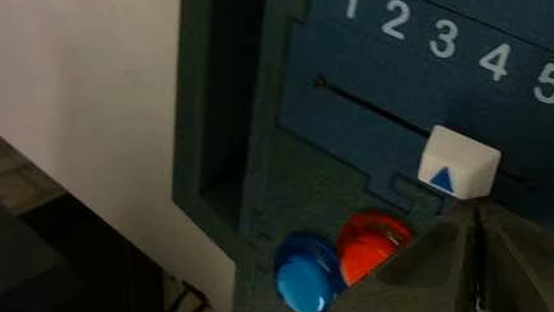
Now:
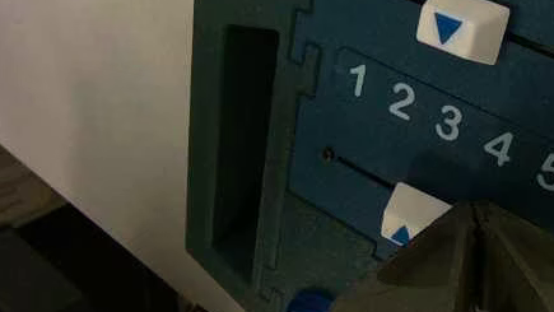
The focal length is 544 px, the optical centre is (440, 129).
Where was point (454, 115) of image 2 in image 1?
[449, 29]
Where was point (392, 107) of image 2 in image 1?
[386, 26]
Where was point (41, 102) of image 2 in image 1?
[25, 74]
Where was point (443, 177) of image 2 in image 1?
[439, 99]
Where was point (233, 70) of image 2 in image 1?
[223, 3]
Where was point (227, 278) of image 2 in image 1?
[214, 226]
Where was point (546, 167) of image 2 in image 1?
[544, 78]
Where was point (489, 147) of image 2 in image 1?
[485, 61]
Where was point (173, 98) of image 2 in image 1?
[161, 64]
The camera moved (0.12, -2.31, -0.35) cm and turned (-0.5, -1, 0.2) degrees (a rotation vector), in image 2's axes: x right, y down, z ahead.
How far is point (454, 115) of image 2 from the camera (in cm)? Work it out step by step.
In image 1: (449, 29)
Lens distortion: small
With the camera's turn undone = (449, 29) rotated by (0.5, 1, -0.2) degrees = (458, 24)
Parallax in y = 24 - 115 = -91 px
Pixels from centre = 24 - 129 = -105 px
Depth = (focal length · move down - pixels from centre · move ahead) / parallax = (544 · (-2.31) - (-105) · (-0.35)) / (-91) = (-1256.64 - 36.75) / (-91) = -1293.39 / (-91) = 14.2 cm
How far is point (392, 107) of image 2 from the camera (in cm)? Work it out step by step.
In image 1: (386, 26)
Lens distortion: small
With the camera's turn undone = (386, 26) rotated by (0.5, 1, -0.2) degrees = (395, 21)
Parallax in y = 21 - 107 = -86 px
Pixels from centre = 21 - 129 = -108 px
Depth = (focal length · move down - pixels from centre · move ahead) / parallax = (544 · (-2.31) - (-108) · (-0.35)) / (-86) = (-1256.64 - 37.8) / (-86) = -1294.44 / (-86) = 15.1 cm
